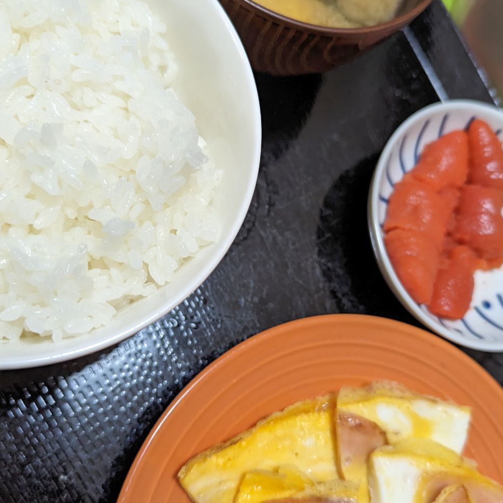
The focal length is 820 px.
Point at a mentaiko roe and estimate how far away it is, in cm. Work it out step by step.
Location: (449, 219)
Opposite edges: (428, 307), (475, 121)
Span in pixels = √((475 − 428)² + (307 − 121)²) = 192 px
Actual span ≈ 6.9 cm
Distance = focal length × actual span ÷ span in pixels = 820 × 6.9 ÷ 192 = 29.5 cm
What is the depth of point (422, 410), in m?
0.270
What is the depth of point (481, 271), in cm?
30.7
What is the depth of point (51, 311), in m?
0.212
